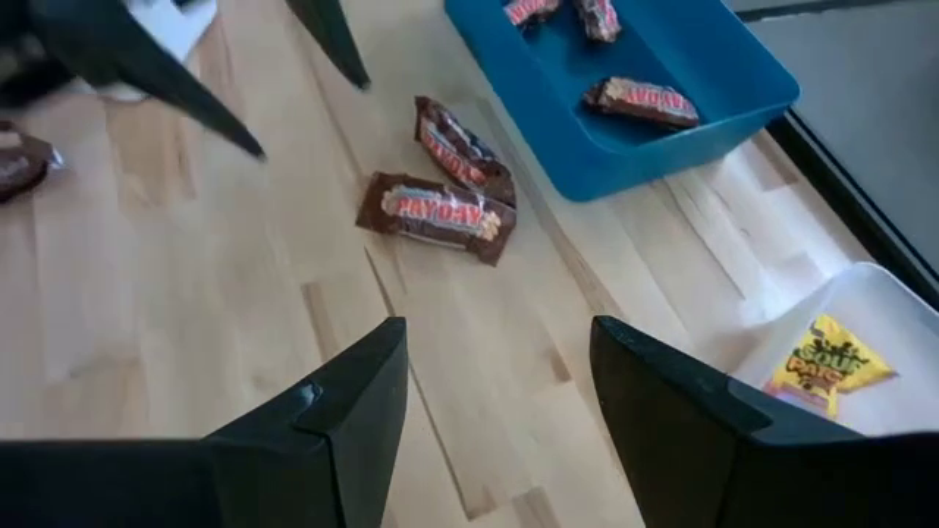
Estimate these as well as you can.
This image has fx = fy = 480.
<question>From the camera's view, which way should the gripper move to get away from the yellow Sour Patch packet at pixel <832, 365>: right or left?</question>
<answer>left</answer>
<question>To come at the yellow Sour Patch packet at pixel <832, 365> from its side facing away from the gripper, should you approach it from its right or left, in the camera's view?</question>
<answer>right</answer>
